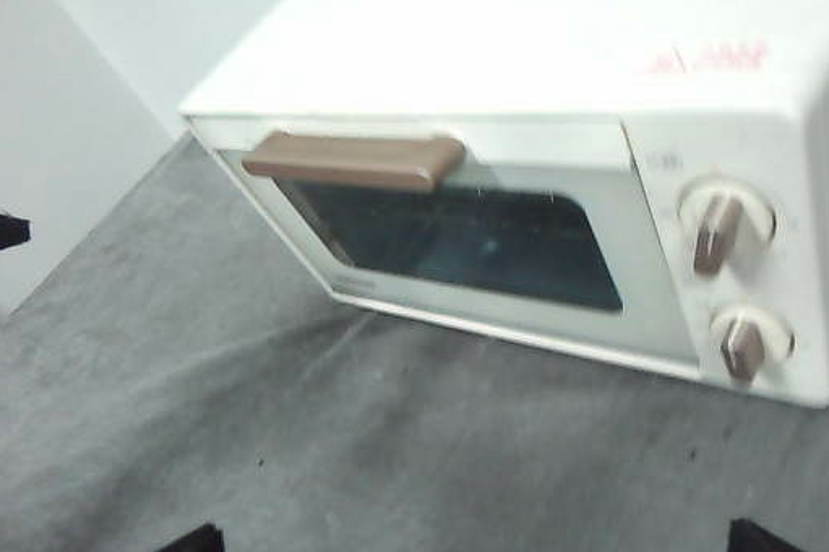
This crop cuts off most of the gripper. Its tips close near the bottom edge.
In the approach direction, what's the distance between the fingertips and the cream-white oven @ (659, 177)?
The cream-white oven @ (659, 177) is 18.1 cm ahead.
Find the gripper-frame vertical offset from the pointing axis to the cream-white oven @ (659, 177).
Go 3.9 cm up.
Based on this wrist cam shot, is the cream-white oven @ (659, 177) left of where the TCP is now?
No.
